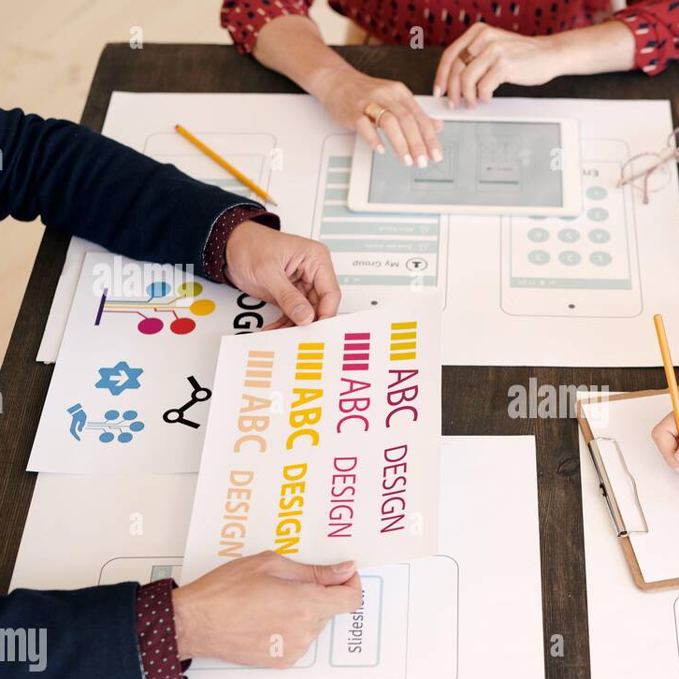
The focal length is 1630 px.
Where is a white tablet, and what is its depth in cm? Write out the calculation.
Location: (478, 170)
Edge pixels: (350, 187), (578, 161)
Apparent size = √((578 - 350)² + (187 - 161)²) = 229 px
Physical size ≈ 23.1 cm
Depth = focal length × physical size / apparent size = 1630 × 23.1 / 229 = 164.4 cm
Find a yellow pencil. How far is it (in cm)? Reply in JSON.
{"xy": [675, 401], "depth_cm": 138.7}
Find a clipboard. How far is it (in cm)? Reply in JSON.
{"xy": [631, 498], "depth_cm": 140.0}
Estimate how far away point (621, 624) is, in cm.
133.4
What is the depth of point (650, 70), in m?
1.744
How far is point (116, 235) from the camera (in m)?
1.543
